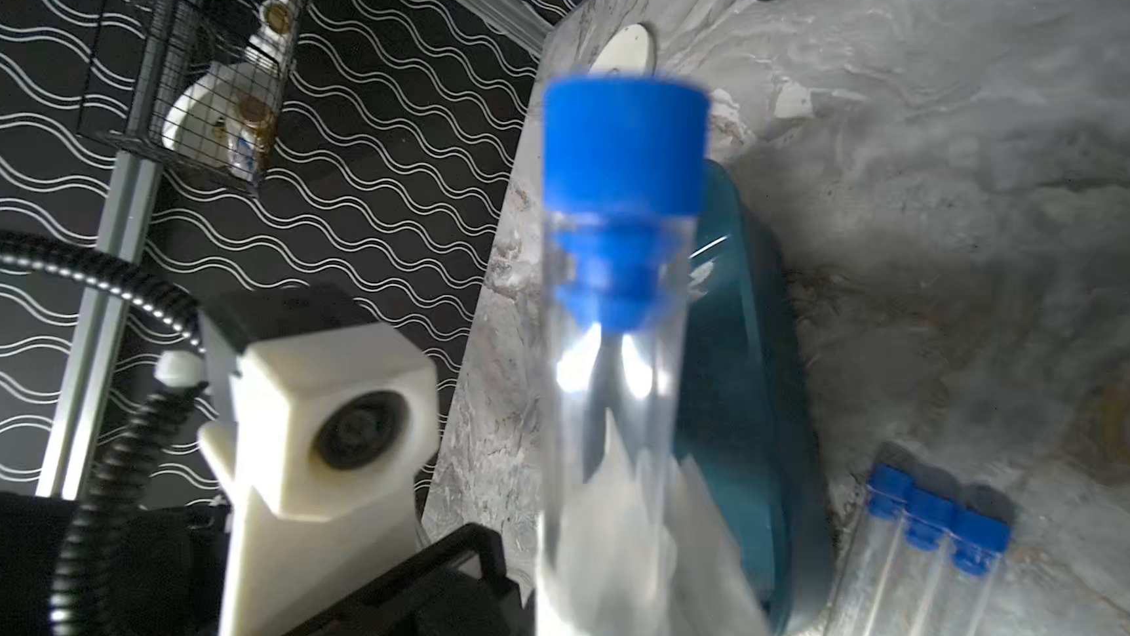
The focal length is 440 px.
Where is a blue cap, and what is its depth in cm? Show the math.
Location: (982, 536)
Opposite edges: (967, 572), (985, 517)
Apparent span = √((985 − 967)² + (572 − 517)²) = 58 px
Real span ≈ 2.0 cm
Distance = focal length × real span / apparent span = 440 × 2.0 / 58 = 15.2 cm
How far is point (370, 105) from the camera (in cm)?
60.8
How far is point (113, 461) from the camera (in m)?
0.107
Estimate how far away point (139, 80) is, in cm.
45.9
